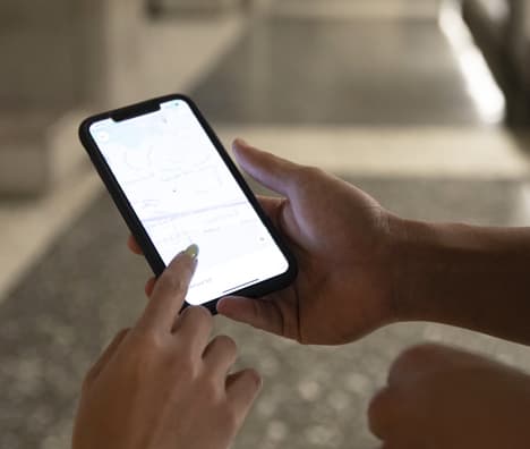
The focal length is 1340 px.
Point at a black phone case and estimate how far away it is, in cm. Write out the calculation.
Location: (134, 217)
Edge pixels: (91, 117), (283, 287)
Span in the image = √((283 - 91)² + (287 - 117)²) = 256 px
Physical span ≈ 16.1 cm
Distance = focal length × physical span / span in the image = 1340 × 16.1 / 256 = 84.3 cm
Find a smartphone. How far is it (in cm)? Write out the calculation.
Location: (186, 198)
Edge pixels: (111, 112), (270, 291)
Span in the image = √((270 - 111)² + (291 - 112)²) = 239 px
Physical span ≈ 15.2 cm
Distance = focal length × physical span / span in the image = 1340 × 15.2 / 239 = 85.2 cm
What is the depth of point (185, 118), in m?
0.89
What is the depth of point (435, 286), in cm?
84.4
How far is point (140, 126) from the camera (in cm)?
87.2
